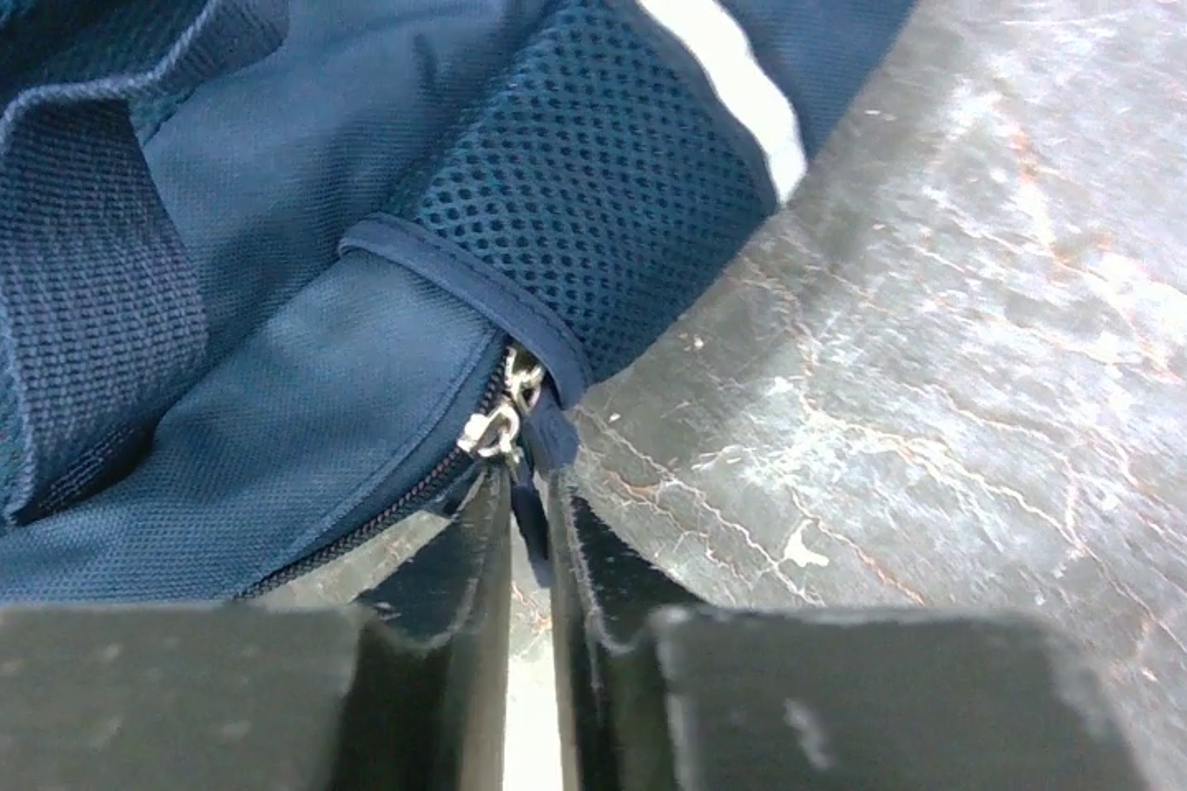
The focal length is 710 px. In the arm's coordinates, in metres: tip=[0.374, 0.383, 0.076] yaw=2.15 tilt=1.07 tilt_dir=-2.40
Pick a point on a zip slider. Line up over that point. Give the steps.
Zip slider: at (487, 440)
Going straight down, the gripper lands at: (534, 478)
Error right in the picture ≈ -0.009 m
Error up in the picture ≈ 0.008 m
Picture right, in the arm's axes = (cos(yaw), sin(yaw)) = (cos(2.15), sin(2.15)) = (-0.547, 0.837)
Picture up, in the arm's axes = (-sin(yaw), cos(yaw)) = (-0.837, -0.547)
Move = error right × picture right + error up × picture up = -0.009 × (-0.547, 0.837) + 0.008 × (-0.837, -0.547) = (-0.002, -0.012) m
New position = tip + move = (0.374, 0.383) + (-0.002, -0.012) = (0.372, 0.371) m
Distance to move = √((-0.002)² + (-0.012)²) = 0.012 m
Already lined up (within 0.02 m)? 0.012 < 0.02, so yes
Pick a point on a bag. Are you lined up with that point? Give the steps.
Bag: at (267, 239)
Going straight down, the gripper lands at: (534, 478)
Error right in the picture ≈ -0.061 m
Error up in the picture ≈ 0.055 m
Picture right, in the arm's axes = (cos(yaw), sin(yaw)) = (cos(2.15), sin(2.15)) = (-0.547, 0.837)
Picture up, in the arm's axes = (-sin(yaw), cos(yaw)) = (-0.837, -0.547)
Move = error right × picture right + error up × picture up = -0.061 × (-0.547, 0.837) + 0.055 × (-0.837, -0.547) = (-0.013, -0.081) m
New position = tip + move = (0.374, 0.383) + (-0.013, -0.081) = (0.361, 0.302) m
Distance to move = √((-0.013)² + (-0.081)²) = 0.082 m
Lined up (within 0.02 m)? 0.082 ≥ 0.02, so no
